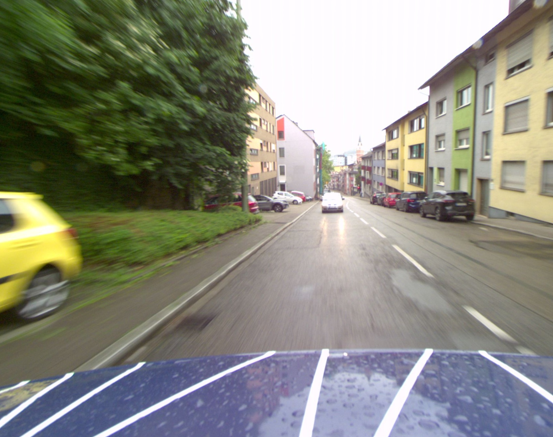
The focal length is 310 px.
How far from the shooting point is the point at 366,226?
46.3 feet

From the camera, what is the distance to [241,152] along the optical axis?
12.5 meters

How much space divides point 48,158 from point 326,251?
6.97 m

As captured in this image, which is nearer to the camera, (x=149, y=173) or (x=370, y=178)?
(x=149, y=173)

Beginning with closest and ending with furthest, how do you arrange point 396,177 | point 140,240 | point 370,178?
1. point 140,240
2. point 396,177
3. point 370,178

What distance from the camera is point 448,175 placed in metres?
20.7

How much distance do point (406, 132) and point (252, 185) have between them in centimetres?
1833

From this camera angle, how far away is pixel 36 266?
403cm

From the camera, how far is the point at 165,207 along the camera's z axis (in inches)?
499

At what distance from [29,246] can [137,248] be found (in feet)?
8.45

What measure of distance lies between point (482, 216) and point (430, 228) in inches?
261

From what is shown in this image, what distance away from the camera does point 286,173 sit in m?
55.3

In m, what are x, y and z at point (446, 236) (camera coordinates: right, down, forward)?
(6.24, 0.67, 10.39)

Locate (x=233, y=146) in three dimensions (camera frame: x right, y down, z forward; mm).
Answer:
(-1712, -3082, 13334)

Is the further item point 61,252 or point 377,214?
point 377,214

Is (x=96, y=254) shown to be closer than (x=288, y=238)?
Yes

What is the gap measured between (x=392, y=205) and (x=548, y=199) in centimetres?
1742

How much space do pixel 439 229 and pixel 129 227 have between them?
11195 millimetres

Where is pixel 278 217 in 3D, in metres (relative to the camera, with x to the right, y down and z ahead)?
(0.33, -0.12, 20.85)

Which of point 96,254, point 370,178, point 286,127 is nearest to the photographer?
point 96,254

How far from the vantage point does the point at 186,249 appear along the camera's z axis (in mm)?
7720

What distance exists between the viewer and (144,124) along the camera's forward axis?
8.92 meters

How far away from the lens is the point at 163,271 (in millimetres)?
6463
